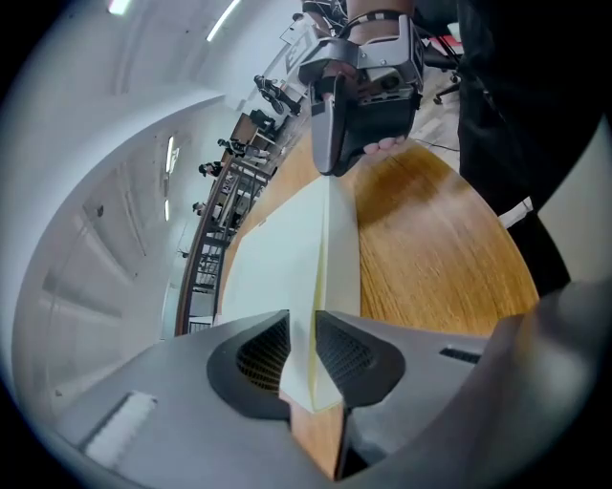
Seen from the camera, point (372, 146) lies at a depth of 0.14 metres.
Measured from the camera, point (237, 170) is 1.79 metres away.
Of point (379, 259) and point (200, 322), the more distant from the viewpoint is point (200, 322).
